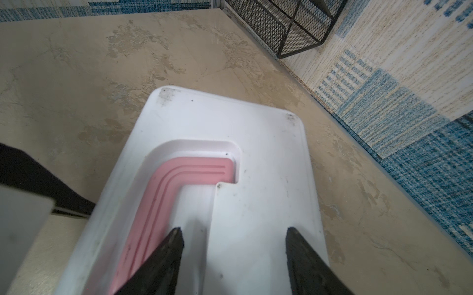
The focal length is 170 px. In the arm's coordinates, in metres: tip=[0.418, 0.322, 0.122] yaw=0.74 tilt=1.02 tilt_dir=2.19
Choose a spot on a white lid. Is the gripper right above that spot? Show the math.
White lid: at (255, 153)
Where the gripper would land: (231, 240)
Error right in the picture ≈ 0.017 m
Error up in the picture ≈ 0.055 m
Picture right, in the arm's axes = (cos(yaw), sin(yaw)) = (cos(0.74), sin(0.74)) = (0.738, 0.674)
Picture up, in the arm's axes = (-sin(yaw), cos(yaw)) = (-0.674, 0.738)
Move = error right * picture right + error up * picture up = 0.017 * (0.738, 0.674) + 0.055 * (-0.674, 0.738) = (-0.025, 0.052) m
Goal = tip + move = (0.418, 0.322) + (-0.025, 0.052) = (0.393, 0.374) m
Length of the move = sqrt((-0.025)^2 + 0.052^2) = 0.058 m
Lined up (within 0.02 m)? 0.058 >= 0.02, so no
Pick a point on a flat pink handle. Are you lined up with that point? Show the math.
Flat pink handle: at (179, 173)
Where the gripper would land: (231, 240)
Error right in the picture ≈ -0.036 m
Error up in the picture ≈ 0.038 m
Picture right, in the arm's axes = (cos(yaw), sin(yaw)) = (cos(0.74), sin(0.74)) = (0.738, 0.674)
Picture up, in the arm's axes = (-sin(yaw), cos(yaw)) = (-0.674, 0.738)
Move = error right * picture right + error up * picture up = -0.036 * (0.738, 0.674) + 0.038 * (-0.674, 0.738) = (-0.052, 0.004) m
Goal = tip + move = (0.418, 0.322) + (-0.052, 0.004) = (0.366, 0.326) m
Length of the move = sqrt((-0.052)^2 + 0.004^2) = 0.052 m
Lined up (within 0.02 m)? 0.052 >= 0.02, so no
